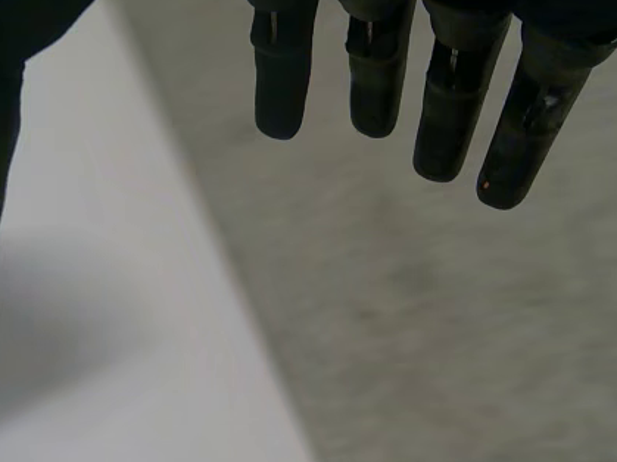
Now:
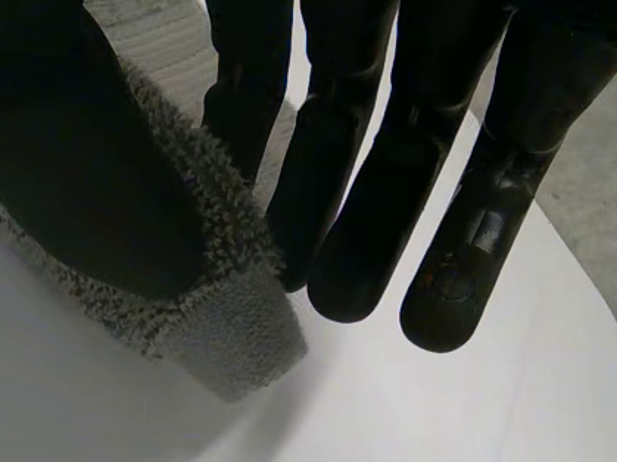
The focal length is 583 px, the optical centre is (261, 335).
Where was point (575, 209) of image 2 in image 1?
[348, 432]
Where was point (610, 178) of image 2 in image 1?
[382, 414]
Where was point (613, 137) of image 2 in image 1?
[391, 378]
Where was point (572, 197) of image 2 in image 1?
[347, 421]
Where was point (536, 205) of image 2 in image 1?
[313, 421]
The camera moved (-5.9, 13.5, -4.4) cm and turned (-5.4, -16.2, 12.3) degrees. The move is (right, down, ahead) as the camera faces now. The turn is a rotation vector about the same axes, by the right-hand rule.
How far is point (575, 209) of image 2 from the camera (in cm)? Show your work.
Same point in image 1: (348, 432)
Lens distortion: small
Corrected for the turn = (348, 432) rotated by (5.4, 16.2, -12.3) degrees = (541, 342)
Disparity in y = 342 - 209 = 133 px
Pixels from centre = 342 - 335 = 7 px
Depth = (focal length · move down - pixels from centre · move ahead) / disparity = (583 · 13.5 - 7 · (-4.4)) / 133 = (7870.5 - (-30.8)) / 133 = 7901.3 / 133 = 59.4 cm
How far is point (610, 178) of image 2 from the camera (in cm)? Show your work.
Same point in image 1: (382, 414)
Lens distortion: small
Corrected for the turn = (382, 414) rotated by (5.4, 16.2, -12.3) degrees = (577, 315)
Disparity in y = 315 - 178 = 137 px
Pixels from centre = 315 - 335 = -20 px
Depth = (focal length · move down - pixels from centre · move ahead) / disparity = (583 · 13.5 - (-20) · (-4.4)) / 137 = (7870.5 - 88) / 137 = 7782.5 / 137 = 56.8 cm
